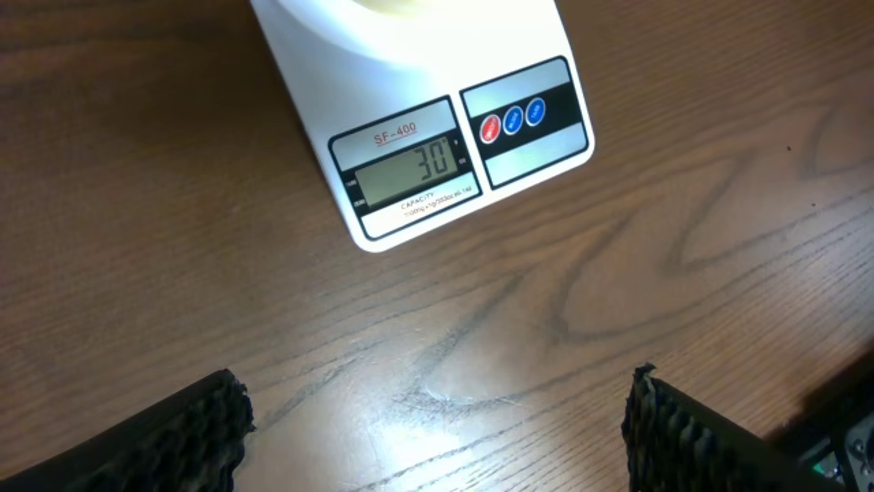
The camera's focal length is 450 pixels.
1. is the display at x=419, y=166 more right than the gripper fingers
no
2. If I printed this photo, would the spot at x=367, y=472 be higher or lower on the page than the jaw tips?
lower
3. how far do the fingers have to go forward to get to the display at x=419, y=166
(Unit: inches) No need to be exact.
6 inches
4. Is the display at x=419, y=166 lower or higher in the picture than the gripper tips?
higher
